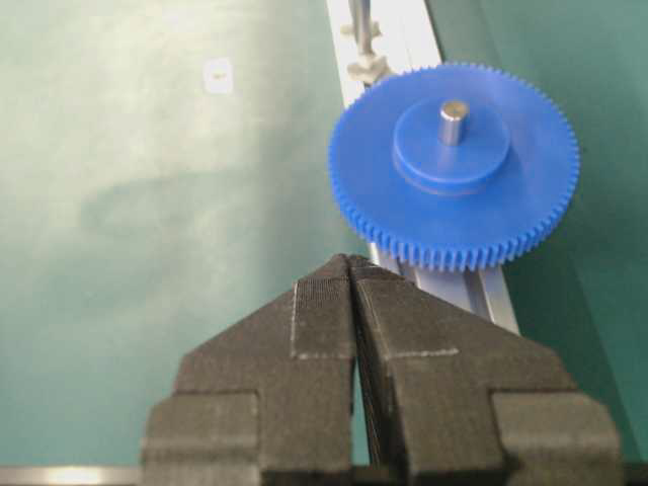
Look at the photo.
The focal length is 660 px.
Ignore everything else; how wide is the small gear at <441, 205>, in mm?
122 millimeters
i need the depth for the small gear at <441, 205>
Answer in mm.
317 millimeters
